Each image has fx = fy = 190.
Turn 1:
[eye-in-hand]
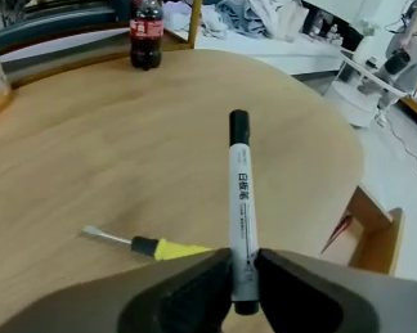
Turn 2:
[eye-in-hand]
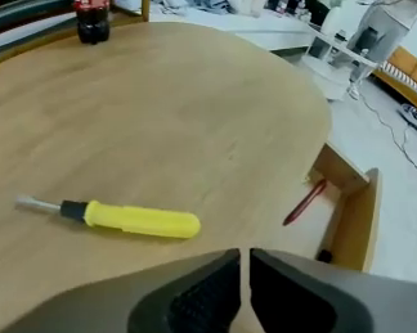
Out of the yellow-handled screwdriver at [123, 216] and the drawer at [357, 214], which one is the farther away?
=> The drawer.
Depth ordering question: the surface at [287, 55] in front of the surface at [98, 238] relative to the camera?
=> No.
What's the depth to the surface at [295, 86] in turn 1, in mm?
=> 440mm.
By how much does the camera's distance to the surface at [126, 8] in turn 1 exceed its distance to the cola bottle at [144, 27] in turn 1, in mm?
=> 340mm.
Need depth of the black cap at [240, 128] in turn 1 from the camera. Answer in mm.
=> 142mm.
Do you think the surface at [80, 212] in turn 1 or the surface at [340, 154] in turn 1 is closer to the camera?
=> The surface at [80, 212] in turn 1.
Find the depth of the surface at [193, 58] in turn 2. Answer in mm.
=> 334mm.
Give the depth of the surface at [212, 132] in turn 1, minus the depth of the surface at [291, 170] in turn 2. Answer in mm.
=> 70mm.
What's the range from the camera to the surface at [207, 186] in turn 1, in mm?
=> 221mm.
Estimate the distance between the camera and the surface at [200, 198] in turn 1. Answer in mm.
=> 210mm.
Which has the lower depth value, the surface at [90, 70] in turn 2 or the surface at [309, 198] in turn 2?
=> The surface at [90, 70] in turn 2.
